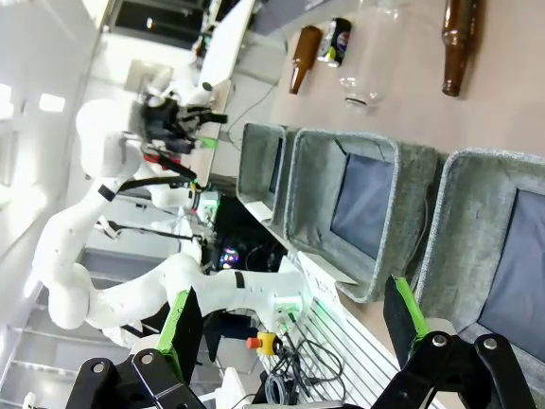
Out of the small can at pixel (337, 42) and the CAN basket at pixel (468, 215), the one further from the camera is the small can.
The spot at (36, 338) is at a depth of 117.3 inches.
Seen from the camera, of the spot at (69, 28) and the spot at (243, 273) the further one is the spot at (69, 28).
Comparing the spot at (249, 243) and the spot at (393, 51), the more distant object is the spot at (249, 243).
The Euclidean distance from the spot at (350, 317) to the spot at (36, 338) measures 153.3 inches.
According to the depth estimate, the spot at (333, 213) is 26.3 inches from the camera.
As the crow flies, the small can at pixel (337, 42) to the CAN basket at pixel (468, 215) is 21.6 inches.
